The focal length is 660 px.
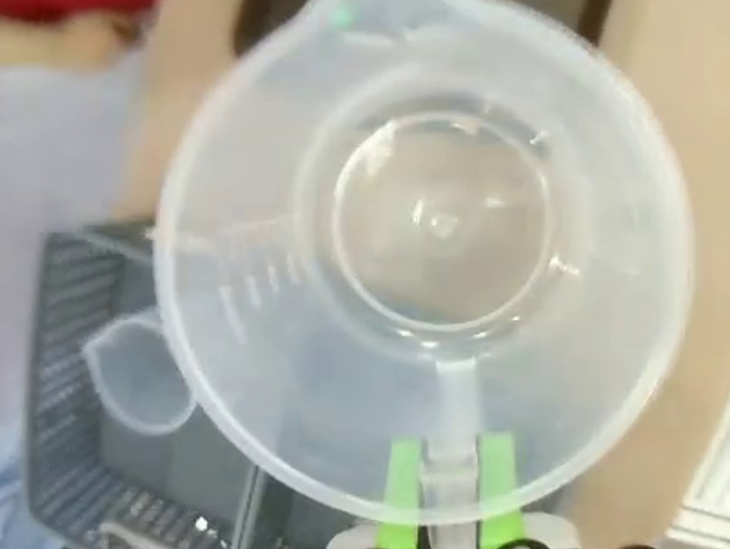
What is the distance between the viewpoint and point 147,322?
488mm

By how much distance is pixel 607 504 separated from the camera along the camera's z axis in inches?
22.30

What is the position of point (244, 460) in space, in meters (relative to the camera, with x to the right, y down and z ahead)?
(-0.121, 0.183, 0.628)

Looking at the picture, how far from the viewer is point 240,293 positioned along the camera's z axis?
0.138m

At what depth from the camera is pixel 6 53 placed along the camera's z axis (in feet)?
1.933

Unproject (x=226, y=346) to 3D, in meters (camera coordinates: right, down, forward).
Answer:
(-0.027, 0.014, 0.127)

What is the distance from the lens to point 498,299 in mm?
202

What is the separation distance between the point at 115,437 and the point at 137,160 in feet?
0.958

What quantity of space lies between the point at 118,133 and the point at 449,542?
166.5 centimetres

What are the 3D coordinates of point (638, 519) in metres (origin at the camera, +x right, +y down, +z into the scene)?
(0.260, 0.233, 0.563)

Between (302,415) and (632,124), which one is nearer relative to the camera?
(632,124)

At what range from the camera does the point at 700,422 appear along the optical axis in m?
0.531

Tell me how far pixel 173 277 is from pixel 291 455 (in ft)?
0.134

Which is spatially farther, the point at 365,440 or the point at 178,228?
the point at 365,440

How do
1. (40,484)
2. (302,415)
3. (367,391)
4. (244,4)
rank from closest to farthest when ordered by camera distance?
(302,415) < (367,391) < (244,4) < (40,484)

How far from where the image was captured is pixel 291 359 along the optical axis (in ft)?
0.488

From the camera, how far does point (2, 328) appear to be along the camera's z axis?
1.811 metres

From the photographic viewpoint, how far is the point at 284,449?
0.403ft

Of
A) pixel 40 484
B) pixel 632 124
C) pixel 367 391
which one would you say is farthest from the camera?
pixel 40 484

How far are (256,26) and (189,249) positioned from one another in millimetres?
465

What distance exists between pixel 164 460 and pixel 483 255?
55.2 centimetres

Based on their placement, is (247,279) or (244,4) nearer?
(247,279)

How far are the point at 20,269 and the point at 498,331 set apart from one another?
6.129 feet
